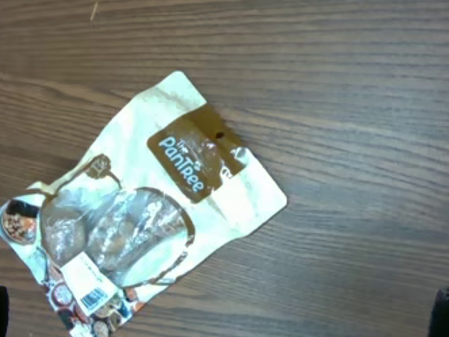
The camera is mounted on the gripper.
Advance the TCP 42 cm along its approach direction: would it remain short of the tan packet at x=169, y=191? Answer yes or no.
No.
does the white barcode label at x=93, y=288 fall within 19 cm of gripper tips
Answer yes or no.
No.
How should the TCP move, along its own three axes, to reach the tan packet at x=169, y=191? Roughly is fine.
Using the gripper's own axes, the move from the fingertips to the tan packet at x=169, y=191 is 4 cm to the left, 11 cm down and 25 cm forward.
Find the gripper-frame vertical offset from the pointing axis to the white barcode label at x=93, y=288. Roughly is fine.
The up/down offset of the white barcode label at x=93, y=288 from the tool axis, in the tool frame, is 20 cm down.
